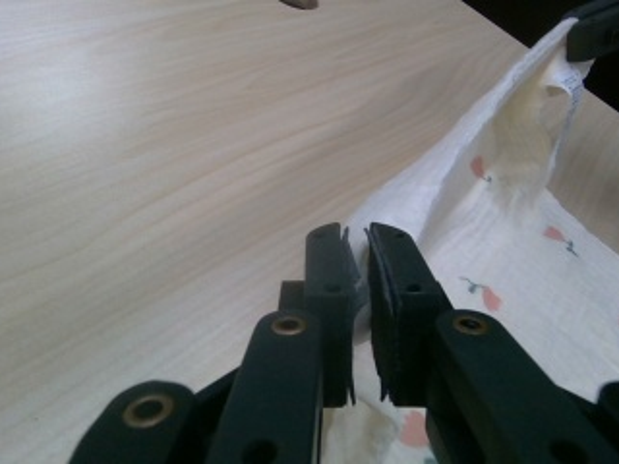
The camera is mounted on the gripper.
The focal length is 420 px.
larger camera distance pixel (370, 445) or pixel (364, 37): pixel (364, 37)
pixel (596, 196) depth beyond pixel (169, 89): 7.9 cm
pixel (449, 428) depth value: 6.6 cm
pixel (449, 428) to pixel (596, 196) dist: 36.4 cm
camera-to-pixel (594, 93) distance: 50.8 cm
